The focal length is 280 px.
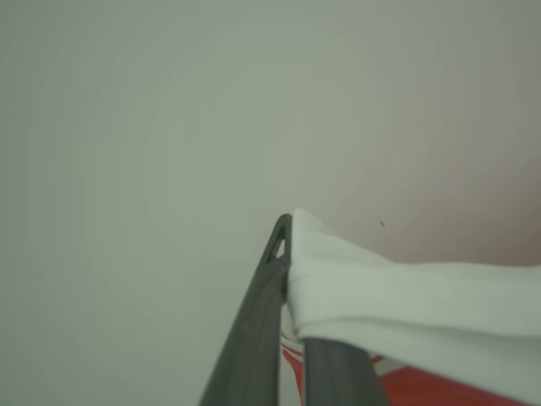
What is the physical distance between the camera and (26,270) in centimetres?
27.2

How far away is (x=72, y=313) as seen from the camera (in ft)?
0.92

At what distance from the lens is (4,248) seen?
276 mm

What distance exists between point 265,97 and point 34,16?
26.2cm

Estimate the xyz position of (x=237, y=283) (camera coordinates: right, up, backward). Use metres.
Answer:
(-0.033, -0.080, -0.280)

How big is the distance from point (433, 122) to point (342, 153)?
0.12 metres

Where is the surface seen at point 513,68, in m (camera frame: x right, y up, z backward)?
(0.293, 0.163, -0.301)

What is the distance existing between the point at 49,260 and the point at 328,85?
326mm

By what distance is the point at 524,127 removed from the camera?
0.30 m

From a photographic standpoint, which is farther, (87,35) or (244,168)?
(87,35)

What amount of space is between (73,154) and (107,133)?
4.4 centimetres

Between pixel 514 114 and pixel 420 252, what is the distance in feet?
0.69

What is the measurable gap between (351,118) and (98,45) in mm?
284

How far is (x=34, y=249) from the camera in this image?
26.8 cm

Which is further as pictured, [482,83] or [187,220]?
[482,83]

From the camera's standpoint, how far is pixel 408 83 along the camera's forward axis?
27.6 centimetres

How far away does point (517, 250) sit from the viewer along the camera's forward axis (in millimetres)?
288

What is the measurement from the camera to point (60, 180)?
306 mm

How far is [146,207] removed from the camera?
0.871 ft

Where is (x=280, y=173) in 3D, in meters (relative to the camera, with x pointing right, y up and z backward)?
(0.009, 0.028, -0.260)
